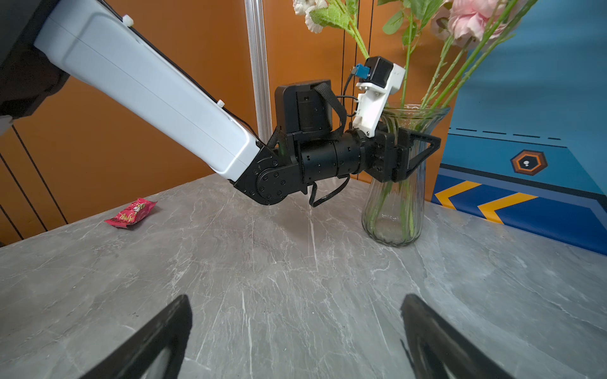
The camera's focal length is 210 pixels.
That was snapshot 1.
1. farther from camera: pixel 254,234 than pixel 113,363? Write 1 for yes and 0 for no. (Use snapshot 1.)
1
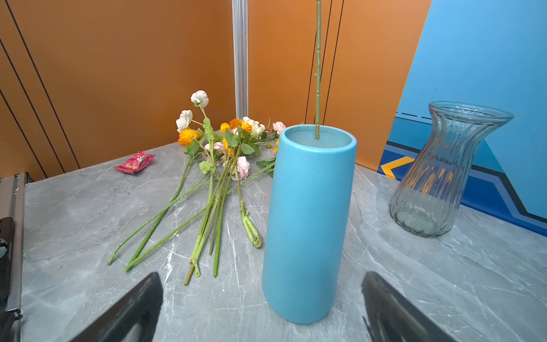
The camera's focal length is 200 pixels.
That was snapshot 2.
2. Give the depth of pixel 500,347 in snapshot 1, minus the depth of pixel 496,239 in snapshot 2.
-18.0 centimetres.
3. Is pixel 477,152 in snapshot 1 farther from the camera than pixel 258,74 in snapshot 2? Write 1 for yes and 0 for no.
0
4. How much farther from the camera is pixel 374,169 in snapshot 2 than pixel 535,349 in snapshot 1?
41.9 centimetres.
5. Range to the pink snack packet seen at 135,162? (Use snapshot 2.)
Around 52.8 centimetres.
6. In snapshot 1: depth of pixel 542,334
Around 24.1 centimetres.
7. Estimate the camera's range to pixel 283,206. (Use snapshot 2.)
Around 19.7 centimetres.
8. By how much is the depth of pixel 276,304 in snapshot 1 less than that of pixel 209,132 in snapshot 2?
29.8 centimetres.
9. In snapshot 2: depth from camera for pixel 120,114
Around 60.6 centimetres.
